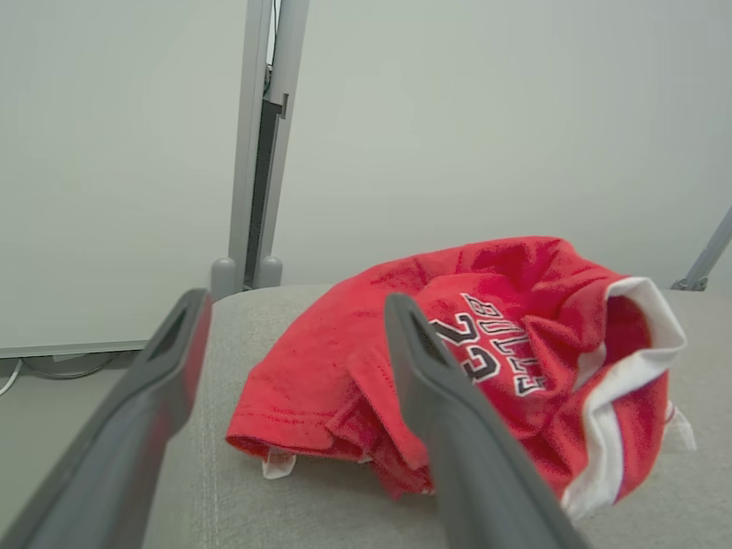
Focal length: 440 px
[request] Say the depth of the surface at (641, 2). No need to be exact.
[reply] 72 cm.
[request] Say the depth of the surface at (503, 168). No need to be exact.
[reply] 79 cm.
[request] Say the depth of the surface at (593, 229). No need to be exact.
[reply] 96 cm.
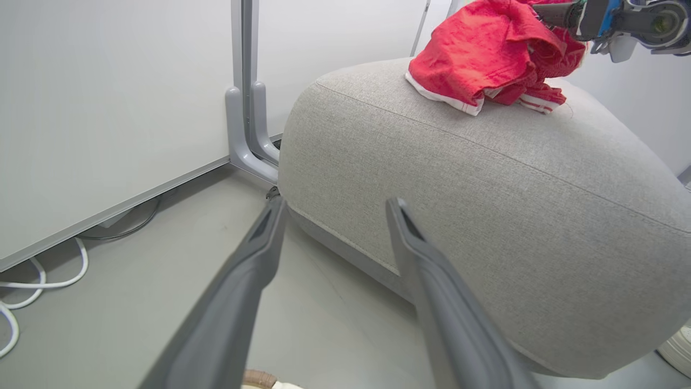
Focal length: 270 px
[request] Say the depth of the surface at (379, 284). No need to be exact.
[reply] 52 cm.
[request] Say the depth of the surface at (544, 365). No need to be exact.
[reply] 32 cm.
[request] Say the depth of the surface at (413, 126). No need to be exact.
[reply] 32 cm.
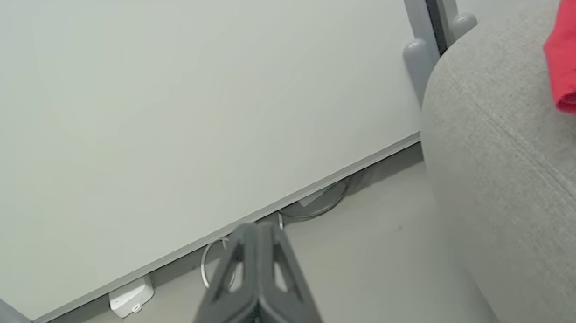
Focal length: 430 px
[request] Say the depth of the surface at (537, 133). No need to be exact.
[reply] 29 cm.
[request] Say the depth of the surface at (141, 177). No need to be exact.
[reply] 74 cm.
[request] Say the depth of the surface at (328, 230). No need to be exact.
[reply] 81 cm.
